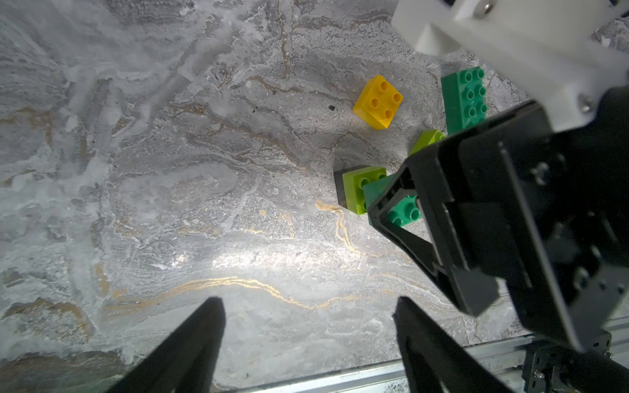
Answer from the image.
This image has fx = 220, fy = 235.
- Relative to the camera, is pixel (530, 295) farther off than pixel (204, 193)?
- no
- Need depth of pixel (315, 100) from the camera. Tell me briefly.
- About 19.9cm from the camera.
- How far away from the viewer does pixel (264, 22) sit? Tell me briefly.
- Close to 18.0cm.
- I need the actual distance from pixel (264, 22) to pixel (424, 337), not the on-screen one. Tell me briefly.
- About 21.6cm apart.
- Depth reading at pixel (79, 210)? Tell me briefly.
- 15.9cm, roughly.
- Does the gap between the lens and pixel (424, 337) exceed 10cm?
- no
